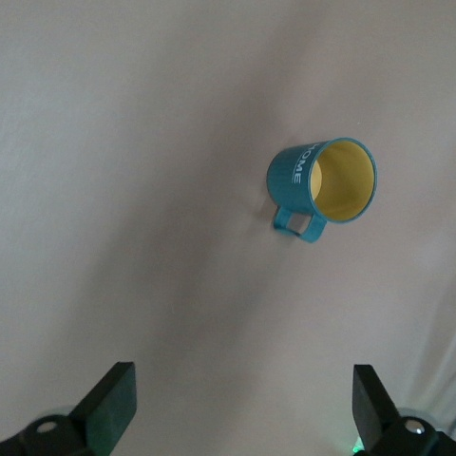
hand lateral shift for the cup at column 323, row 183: right 2.9 inches
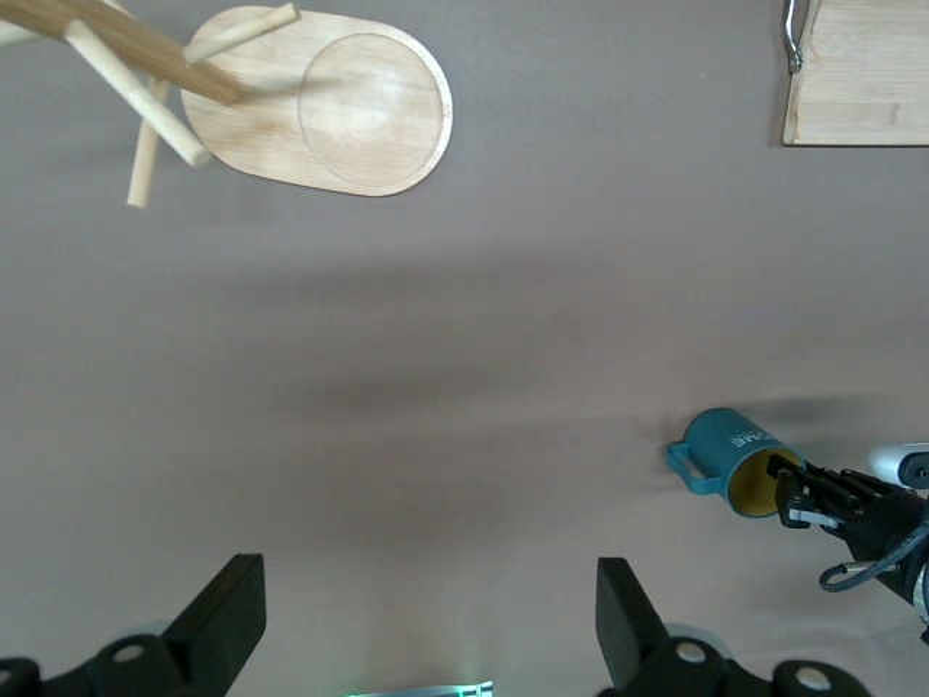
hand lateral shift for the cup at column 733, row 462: right 10.2 inches
